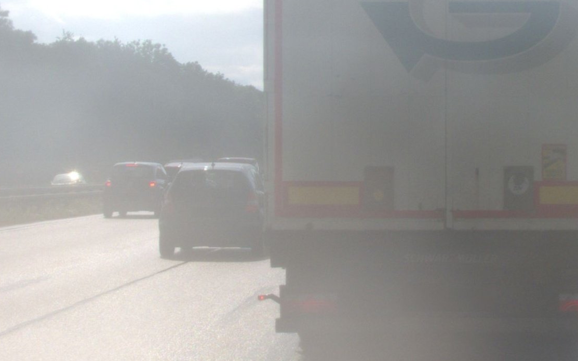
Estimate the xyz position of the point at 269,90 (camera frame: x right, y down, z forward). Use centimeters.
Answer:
(-13, -60, 1200)

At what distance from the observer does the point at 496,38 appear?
1191 centimetres

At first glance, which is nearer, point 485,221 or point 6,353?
point 485,221

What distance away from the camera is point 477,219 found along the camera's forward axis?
11.9 meters

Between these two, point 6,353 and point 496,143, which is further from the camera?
point 6,353

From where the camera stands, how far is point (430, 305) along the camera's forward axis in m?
12.3

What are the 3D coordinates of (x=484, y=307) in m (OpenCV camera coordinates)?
(1.34, 0.87, 12.20)

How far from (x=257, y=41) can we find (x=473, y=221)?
1.88 meters

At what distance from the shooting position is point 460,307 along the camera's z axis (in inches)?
481

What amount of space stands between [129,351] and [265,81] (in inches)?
121

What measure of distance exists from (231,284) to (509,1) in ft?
8.70

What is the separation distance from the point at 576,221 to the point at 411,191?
1146mm

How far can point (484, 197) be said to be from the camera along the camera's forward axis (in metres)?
12.2

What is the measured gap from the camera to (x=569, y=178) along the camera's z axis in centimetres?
1205

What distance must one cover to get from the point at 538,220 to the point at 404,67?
1.37 metres

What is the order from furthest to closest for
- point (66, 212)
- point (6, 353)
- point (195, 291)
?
1. point (66, 212)
2. point (6, 353)
3. point (195, 291)

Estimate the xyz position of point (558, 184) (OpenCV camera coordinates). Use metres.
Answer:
(1.81, 0.03, 11.89)

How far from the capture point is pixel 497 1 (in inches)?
469

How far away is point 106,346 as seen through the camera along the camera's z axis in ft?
47.6

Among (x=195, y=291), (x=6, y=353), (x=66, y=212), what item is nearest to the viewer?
(x=195, y=291)

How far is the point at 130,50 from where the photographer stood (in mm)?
11909

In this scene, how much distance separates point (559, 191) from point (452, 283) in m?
3.24
